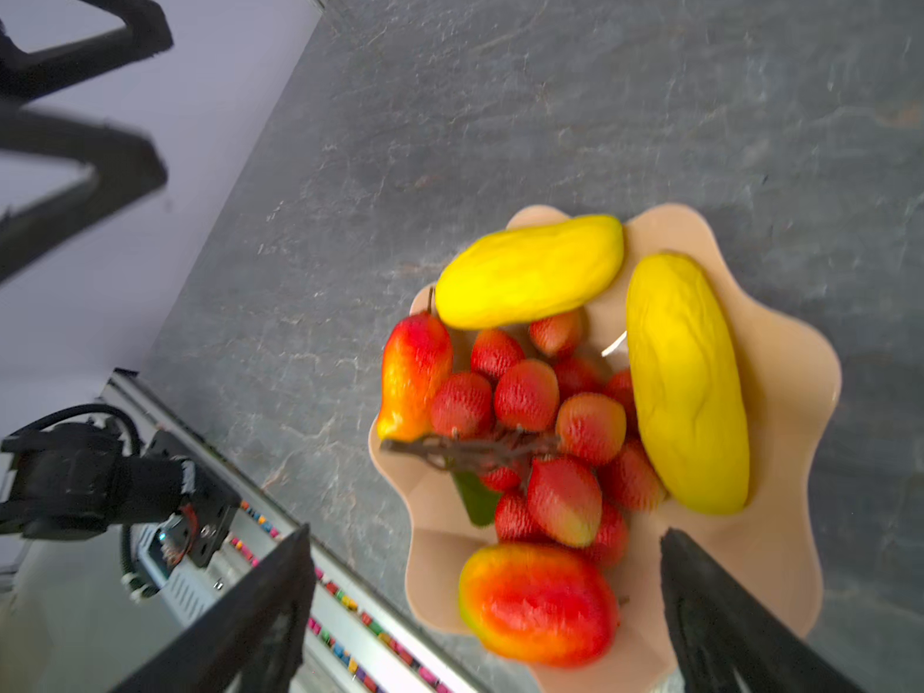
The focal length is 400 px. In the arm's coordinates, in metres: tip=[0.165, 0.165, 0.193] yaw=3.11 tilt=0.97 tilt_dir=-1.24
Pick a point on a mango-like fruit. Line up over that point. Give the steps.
Mango-like fruit: at (535, 602)
Spot straight below the gripper: (586, 532)
Offset right in the picture ≈ -0.024 m
Offset up in the picture ≈ -0.026 m
Picture right, in the arm's axes = (cos(yaw), sin(yaw)) = (cos(3.11), sin(3.11)) = (-1.000, 0.032)
Picture up, in the arm's axes = (-sin(yaw), cos(yaw)) = (-0.032, -1.000)
Move = offset right * picture right + offset up * picture up = -0.024 * (-1.000, 0.032) + (-0.026) * (-0.032, -1.000) = (0.025, 0.025) m
Goal = tip + move = (0.165, 0.165) + (0.025, 0.025) = (0.190, 0.190) m
Length of the move = sqrt(0.025^2 + 0.025^2) = 0.035 m
Lined up before the move (within 0.02 m)? 0.035 >= 0.02, so no
